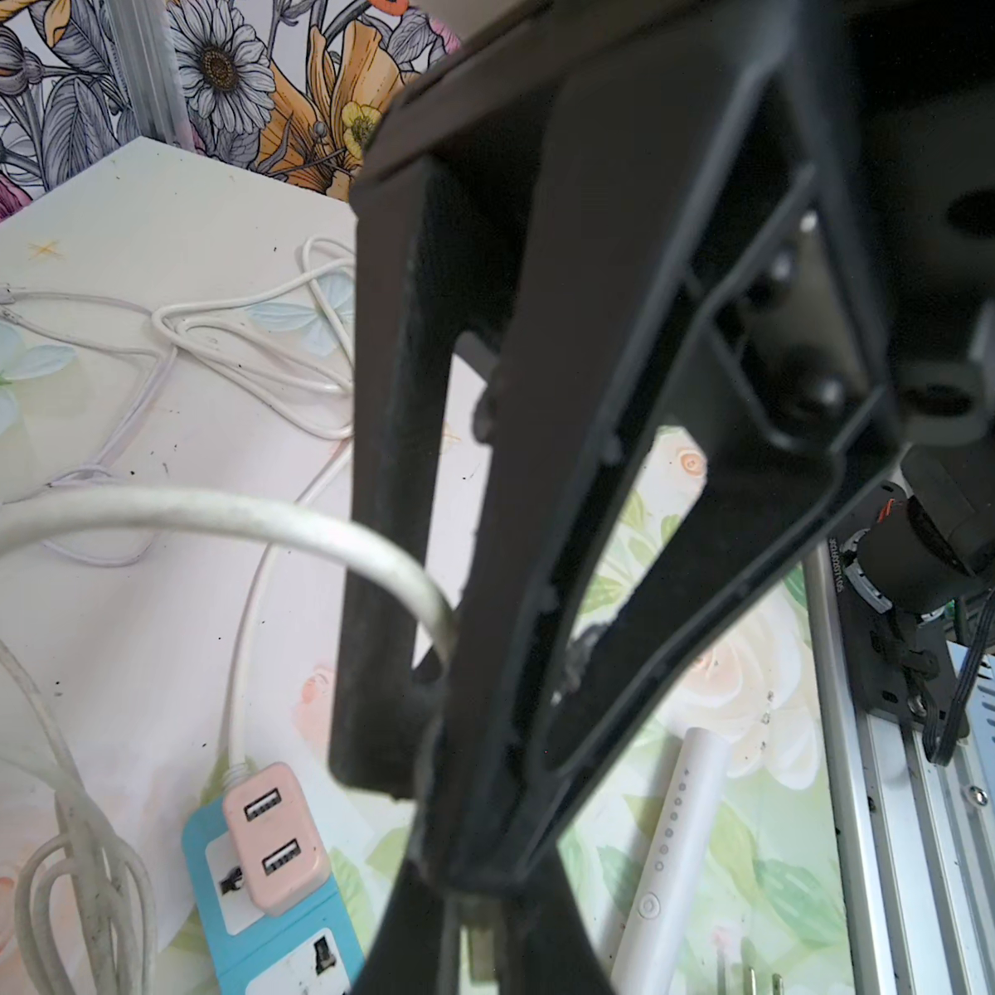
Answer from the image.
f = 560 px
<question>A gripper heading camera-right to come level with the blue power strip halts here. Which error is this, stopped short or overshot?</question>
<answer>overshot</answer>
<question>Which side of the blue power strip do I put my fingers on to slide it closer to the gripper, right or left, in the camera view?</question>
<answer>left</answer>
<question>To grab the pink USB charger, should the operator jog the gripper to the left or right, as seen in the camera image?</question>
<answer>left</answer>
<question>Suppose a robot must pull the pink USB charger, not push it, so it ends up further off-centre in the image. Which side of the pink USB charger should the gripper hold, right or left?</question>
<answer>left</answer>
